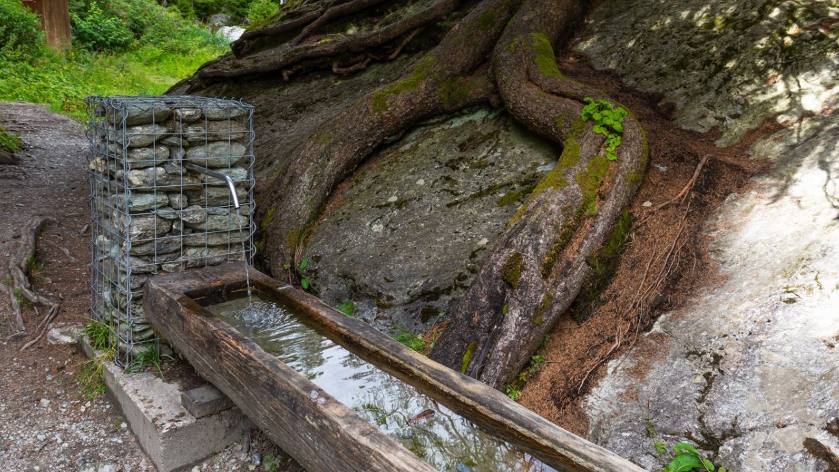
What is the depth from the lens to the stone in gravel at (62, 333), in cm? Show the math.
Edge pixels: (46, 337), (83, 333)
Actual size across the line of sight: about 27.1 cm
Size in pixels = sqrt((83 - 46)^2 + (337 - 333)^2) = 37 px
Focal length: about 550 px
Depth = focal length * actual size / size in pixels = 550 * 27.1 / 37 = 402.8 cm
